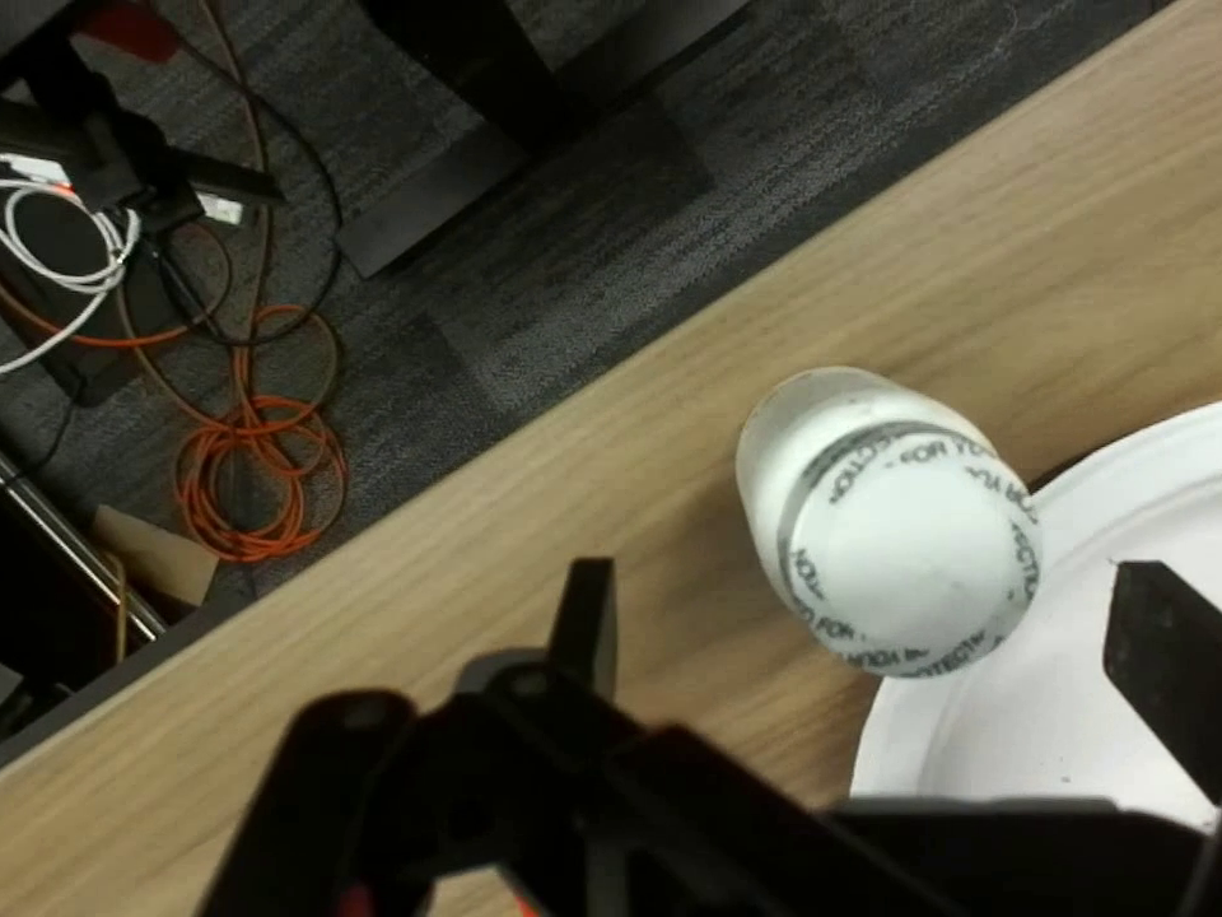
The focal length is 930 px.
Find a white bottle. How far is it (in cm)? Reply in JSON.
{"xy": [886, 501], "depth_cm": 14.1}
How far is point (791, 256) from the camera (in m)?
0.218
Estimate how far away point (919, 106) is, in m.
1.224
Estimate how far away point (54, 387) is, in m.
1.297
